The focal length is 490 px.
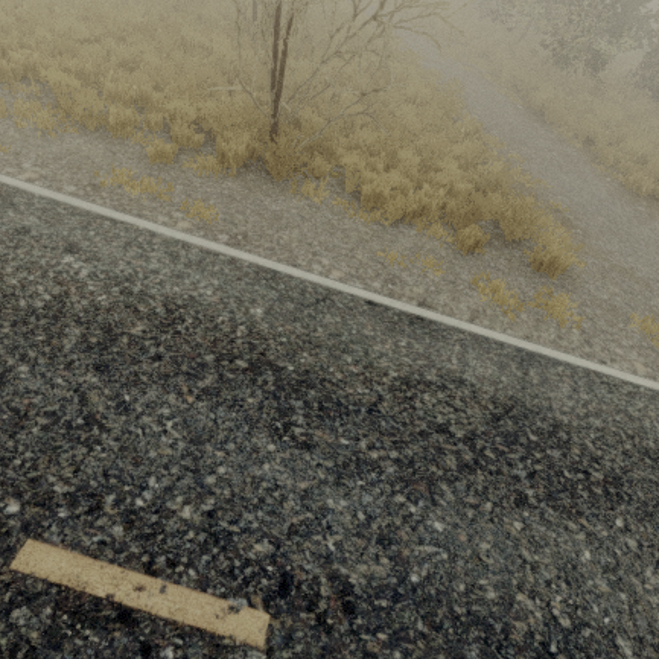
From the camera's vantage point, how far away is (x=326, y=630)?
115 inches

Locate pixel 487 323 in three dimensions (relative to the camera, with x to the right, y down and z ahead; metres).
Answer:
(1.94, -0.08, 6.06)

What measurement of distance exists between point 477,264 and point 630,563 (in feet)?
14.1

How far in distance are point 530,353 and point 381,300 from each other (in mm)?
1790

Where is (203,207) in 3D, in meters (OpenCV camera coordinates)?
(-1.63, -1.58, 6.22)

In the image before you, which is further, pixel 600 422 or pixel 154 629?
pixel 600 422

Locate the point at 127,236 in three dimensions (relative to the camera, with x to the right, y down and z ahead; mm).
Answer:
(-2223, -1022, 5258)

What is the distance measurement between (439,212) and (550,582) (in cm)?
588

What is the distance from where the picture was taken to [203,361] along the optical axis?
13.7ft

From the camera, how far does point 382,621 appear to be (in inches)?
120

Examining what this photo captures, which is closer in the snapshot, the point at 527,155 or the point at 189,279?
the point at 189,279

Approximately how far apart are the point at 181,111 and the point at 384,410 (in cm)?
582

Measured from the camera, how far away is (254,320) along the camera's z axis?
4.77 m

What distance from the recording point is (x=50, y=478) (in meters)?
3.12

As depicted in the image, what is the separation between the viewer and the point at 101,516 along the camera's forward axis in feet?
9.95

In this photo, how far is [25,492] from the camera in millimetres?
3016

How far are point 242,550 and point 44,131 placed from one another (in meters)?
6.58

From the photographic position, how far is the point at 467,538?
362cm

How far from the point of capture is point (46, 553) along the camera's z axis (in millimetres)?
2806

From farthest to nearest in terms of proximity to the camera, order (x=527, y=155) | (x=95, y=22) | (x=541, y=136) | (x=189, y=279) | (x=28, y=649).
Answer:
(x=541, y=136) → (x=527, y=155) → (x=95, y=22) → (x=189, y=279) → (x=28, y=649)

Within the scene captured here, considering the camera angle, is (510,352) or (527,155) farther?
(527,155)

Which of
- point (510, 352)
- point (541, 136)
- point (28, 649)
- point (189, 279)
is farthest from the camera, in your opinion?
point (541, 136)

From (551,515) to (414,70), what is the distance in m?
11.8
